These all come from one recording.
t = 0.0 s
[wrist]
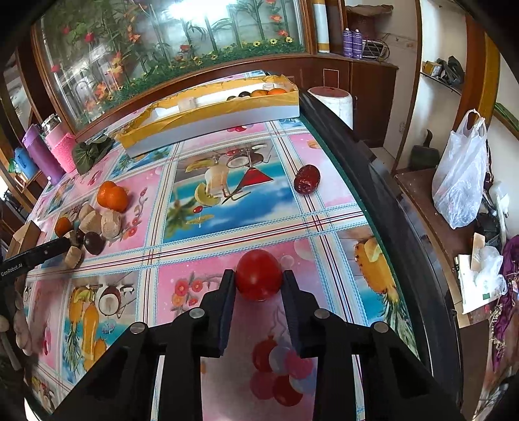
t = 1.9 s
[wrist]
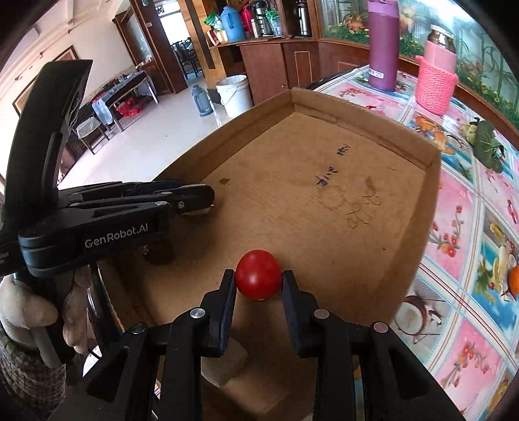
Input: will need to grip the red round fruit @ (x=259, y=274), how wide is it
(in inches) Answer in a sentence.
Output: I'd say 1.1 inches.
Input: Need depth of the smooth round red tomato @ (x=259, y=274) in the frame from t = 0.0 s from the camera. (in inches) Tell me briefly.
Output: Around 4.3 inches.
